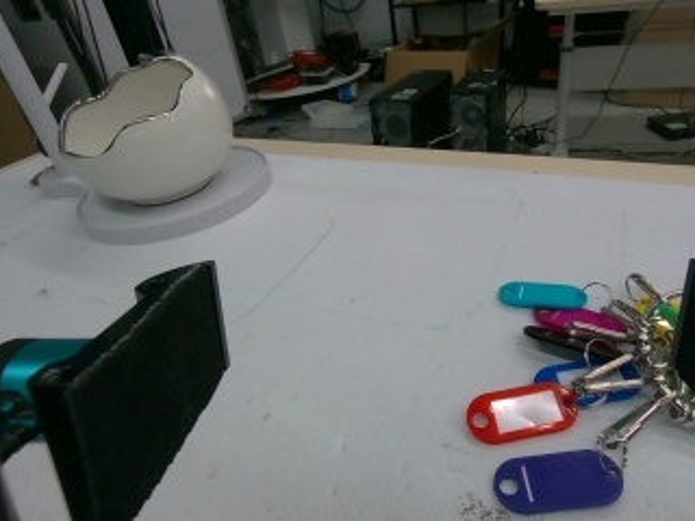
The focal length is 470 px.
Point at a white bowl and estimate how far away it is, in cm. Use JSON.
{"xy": [142, 135], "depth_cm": 33.6}
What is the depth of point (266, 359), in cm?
25.1
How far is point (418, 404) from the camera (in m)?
0.22
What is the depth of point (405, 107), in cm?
157.9
